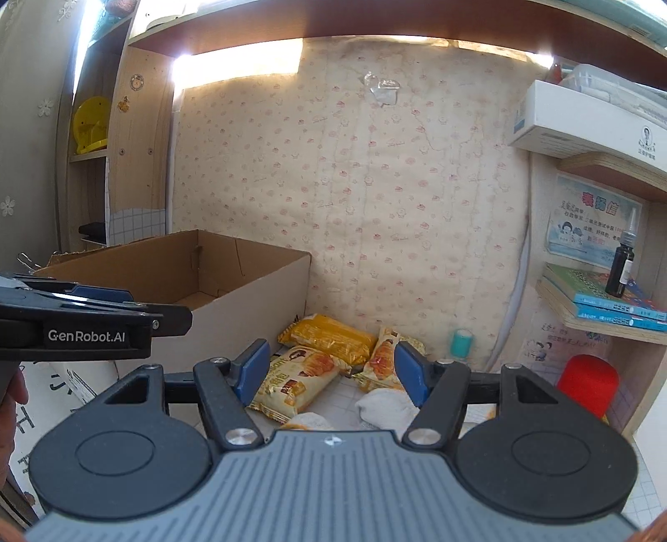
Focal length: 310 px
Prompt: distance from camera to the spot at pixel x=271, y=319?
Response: ~14.4 inches

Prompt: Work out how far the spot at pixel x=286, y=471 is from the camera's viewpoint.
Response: ~1.8 inches

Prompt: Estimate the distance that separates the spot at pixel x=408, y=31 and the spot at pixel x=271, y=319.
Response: ~15.8 inches

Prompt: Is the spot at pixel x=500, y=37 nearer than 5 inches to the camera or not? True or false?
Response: False

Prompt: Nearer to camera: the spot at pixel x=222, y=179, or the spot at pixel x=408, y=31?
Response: The spot at pixel x=408, y=31

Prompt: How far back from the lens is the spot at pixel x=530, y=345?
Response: ~13.5 inches

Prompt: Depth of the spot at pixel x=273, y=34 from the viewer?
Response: ~13.6 inches

